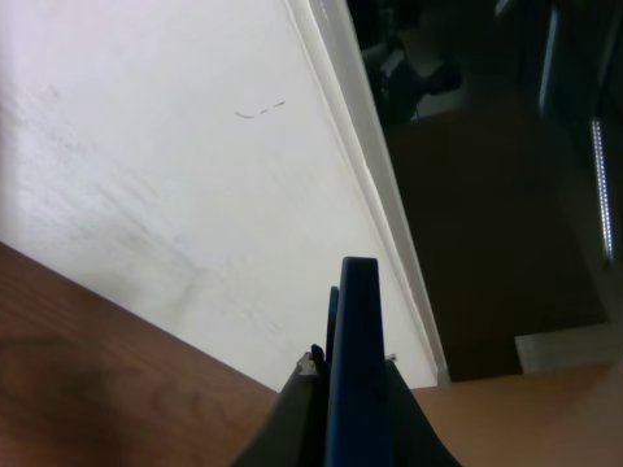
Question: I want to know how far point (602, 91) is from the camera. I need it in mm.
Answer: 392mm

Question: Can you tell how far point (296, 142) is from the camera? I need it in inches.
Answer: 13.0in

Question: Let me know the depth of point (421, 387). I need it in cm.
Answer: 98.5cm

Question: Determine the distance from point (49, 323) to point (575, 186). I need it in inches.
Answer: 24.9in

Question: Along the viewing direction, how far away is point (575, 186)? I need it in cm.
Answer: 50.5cm

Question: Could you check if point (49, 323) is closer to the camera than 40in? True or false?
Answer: true

